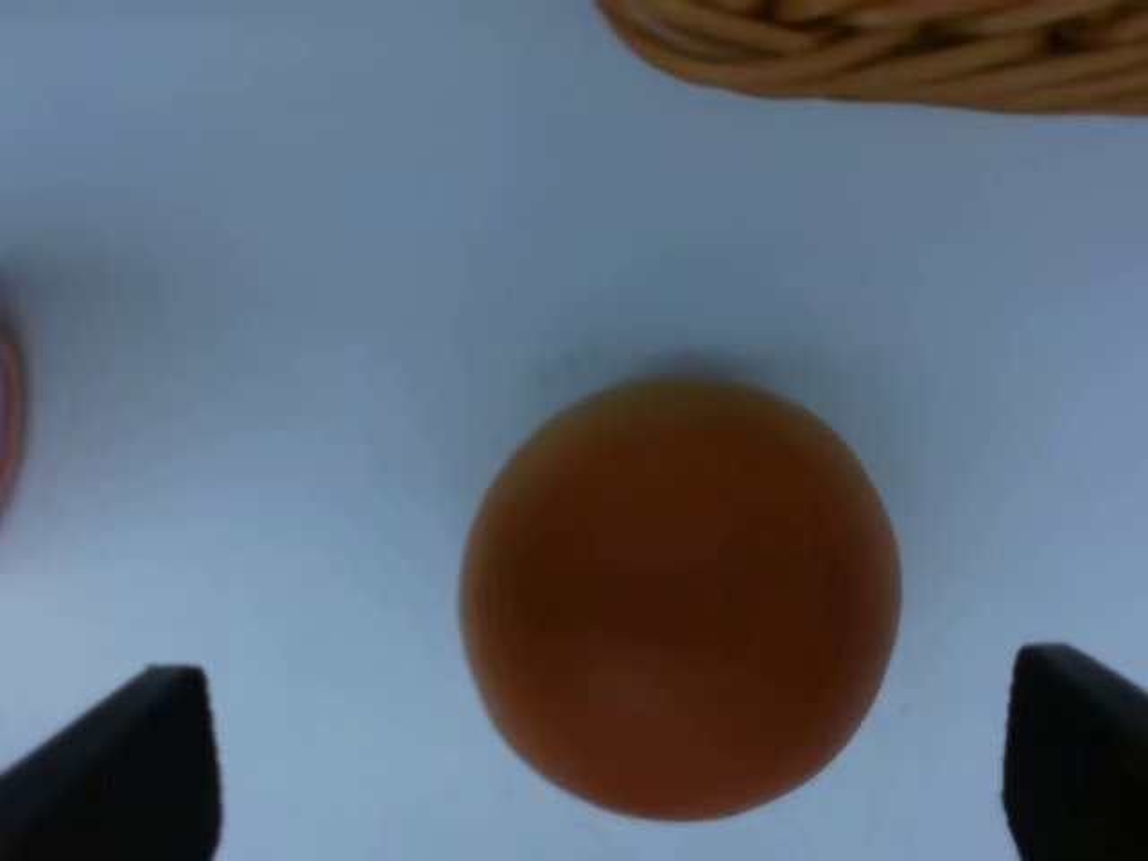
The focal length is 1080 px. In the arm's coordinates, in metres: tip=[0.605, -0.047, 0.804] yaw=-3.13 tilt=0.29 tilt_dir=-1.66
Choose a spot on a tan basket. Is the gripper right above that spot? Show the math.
Tan basket: pixel (991, 54)
Where the gripper would land: (581, 561)
Offset right in the picture ≈ 0.056 m
Offset up in the picture ≈ 0.081 m
Picture right, in the arm's axes = (cos(yaw), sin(yaw)) = (cos(-3.13), sin(-3.13)) = (-1.000, -0.012)
Picture up, in the arm's axes = (-sin(yaw), cos(yaw)) = (0.012, -1.000)
Move = offset right × picture right + offset up × picture up = 0.056 × (-1.000, -0.012) + 0.081 × (0.012, -1.000) = (-0.055, -0.082) m
Target = tip + move = (0.605, -0.047) + (-0.055, -0.082) = (0.550, -0.129) m
Distance to move = √((-0.055)² + (-0.082)²) = 0.099 m
Lined up (within 0.02 m)? 0.099 ≥ 0.02, so no
